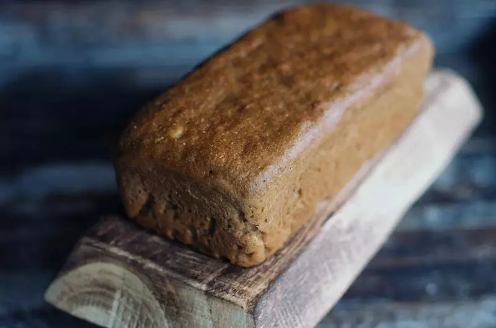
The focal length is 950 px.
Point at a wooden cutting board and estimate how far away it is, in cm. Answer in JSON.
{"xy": [284, 279], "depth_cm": 48.0}
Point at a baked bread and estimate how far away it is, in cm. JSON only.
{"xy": [271, 128], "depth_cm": 48.4}
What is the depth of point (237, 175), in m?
0.461
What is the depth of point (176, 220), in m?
0.495
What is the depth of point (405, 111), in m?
0.586
